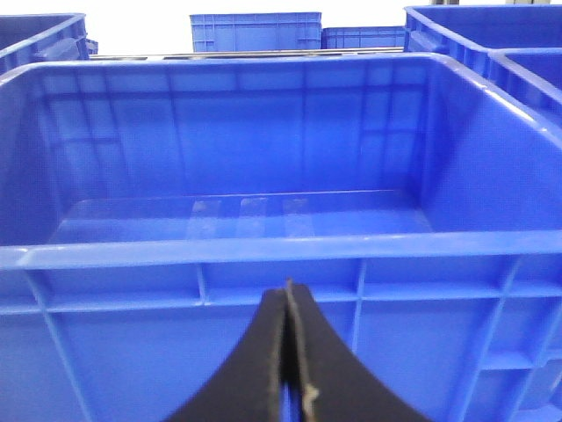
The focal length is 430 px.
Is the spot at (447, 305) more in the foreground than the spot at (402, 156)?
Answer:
yes
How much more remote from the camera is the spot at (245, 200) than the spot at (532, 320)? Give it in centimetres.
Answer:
about 28.4 cm
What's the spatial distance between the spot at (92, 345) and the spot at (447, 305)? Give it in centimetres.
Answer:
about 15.9 cm
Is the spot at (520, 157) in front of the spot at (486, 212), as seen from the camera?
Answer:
yes
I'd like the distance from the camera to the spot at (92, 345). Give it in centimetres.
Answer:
about 19.5 cm
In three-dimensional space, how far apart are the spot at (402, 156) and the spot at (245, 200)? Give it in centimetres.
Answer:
about 17.9 cm
